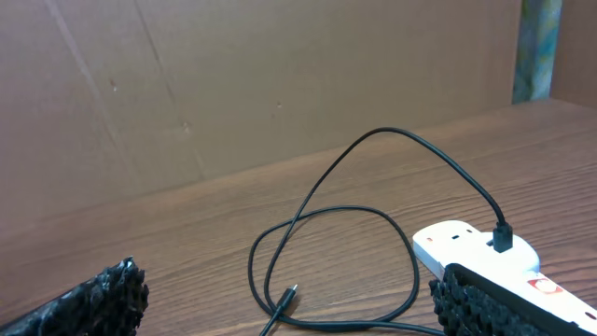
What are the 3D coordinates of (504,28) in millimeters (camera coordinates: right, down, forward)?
(398, -263, 572)

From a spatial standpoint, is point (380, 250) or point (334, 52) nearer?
point (380, 250)

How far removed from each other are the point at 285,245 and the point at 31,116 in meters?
0.560

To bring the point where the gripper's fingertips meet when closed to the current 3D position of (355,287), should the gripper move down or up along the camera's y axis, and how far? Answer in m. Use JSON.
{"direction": "down", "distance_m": 0.091}

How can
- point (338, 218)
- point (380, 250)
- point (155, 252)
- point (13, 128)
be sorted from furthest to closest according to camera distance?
1. point (13, 128)
2. point (155, 252)
3. point (338, 218)
4. point (380, 250)

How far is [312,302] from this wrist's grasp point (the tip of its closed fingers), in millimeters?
239

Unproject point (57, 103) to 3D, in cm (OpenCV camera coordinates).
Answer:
(-45.1, -12.0, 56.8)

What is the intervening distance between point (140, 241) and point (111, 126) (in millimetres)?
251

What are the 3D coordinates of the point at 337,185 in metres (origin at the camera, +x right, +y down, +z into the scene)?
(0.069, 0.031, 0.505)

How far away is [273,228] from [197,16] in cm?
38.9

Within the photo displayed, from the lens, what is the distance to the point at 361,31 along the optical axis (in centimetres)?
55.5

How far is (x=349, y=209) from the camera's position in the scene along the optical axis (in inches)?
17.27

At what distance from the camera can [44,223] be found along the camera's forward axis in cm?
64.0

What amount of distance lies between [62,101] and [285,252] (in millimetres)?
522

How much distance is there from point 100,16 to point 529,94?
84.2 centimetres

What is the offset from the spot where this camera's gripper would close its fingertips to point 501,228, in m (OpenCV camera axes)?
(0.158, 0.012, 0.135)

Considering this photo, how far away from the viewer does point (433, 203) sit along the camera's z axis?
1.330 feet

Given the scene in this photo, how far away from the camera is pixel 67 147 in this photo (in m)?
0.603

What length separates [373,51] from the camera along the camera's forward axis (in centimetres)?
57.1

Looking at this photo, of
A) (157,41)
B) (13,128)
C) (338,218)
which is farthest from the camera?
(13,128)

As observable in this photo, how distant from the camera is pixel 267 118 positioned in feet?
1.994

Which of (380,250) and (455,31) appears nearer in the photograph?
(380,250)

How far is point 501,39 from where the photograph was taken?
57.9cm

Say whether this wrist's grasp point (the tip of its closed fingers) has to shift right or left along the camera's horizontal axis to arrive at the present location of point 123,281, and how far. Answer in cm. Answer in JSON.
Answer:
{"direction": "left", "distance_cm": 4.7}

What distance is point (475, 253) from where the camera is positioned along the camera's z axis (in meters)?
0.249

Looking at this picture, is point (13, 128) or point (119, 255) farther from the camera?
point (13, 128)

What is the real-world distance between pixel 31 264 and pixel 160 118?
32.8 cm
